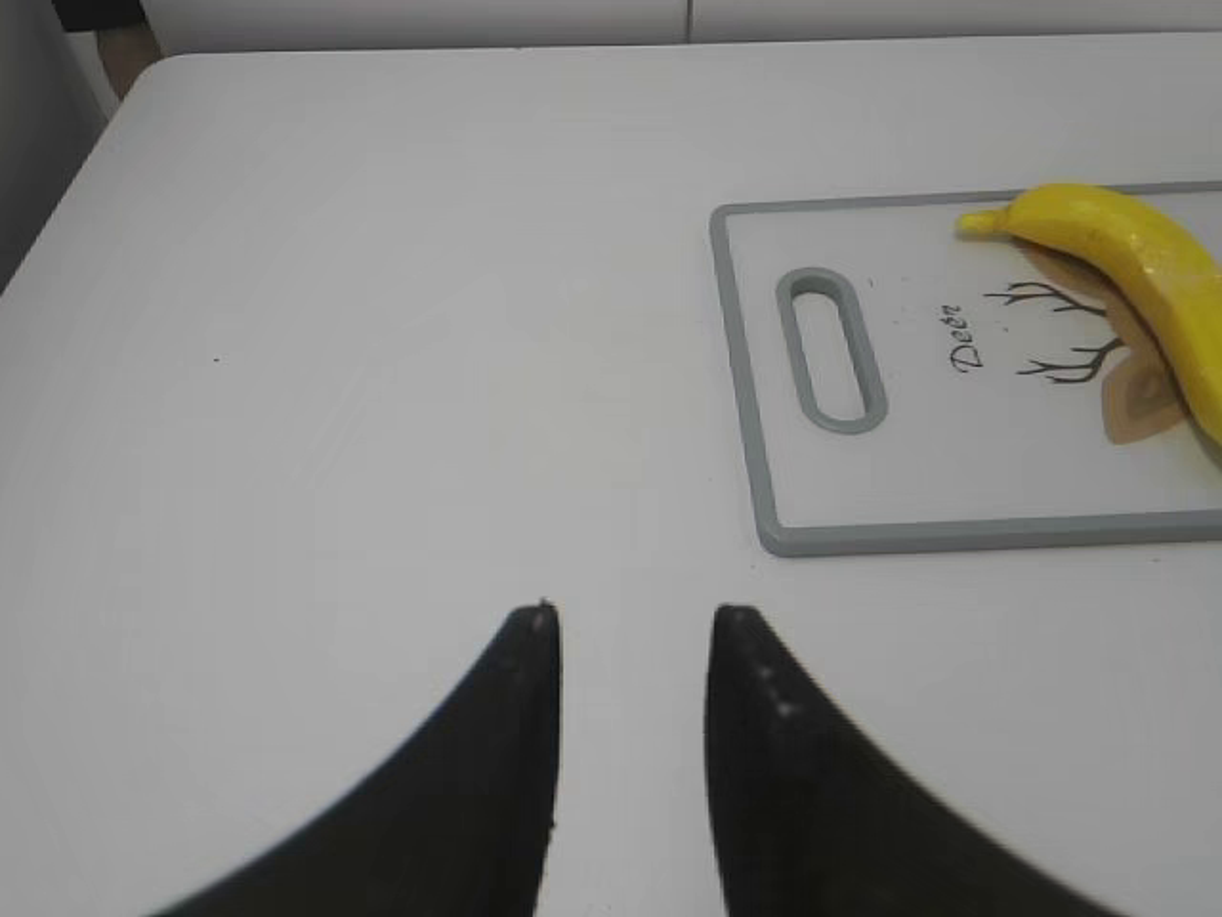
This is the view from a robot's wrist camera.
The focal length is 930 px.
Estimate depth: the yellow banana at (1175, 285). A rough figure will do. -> 43 centimetres
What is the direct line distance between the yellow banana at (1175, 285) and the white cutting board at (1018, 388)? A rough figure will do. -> 9 centimetres
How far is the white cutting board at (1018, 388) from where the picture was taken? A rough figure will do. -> 44 centimetres
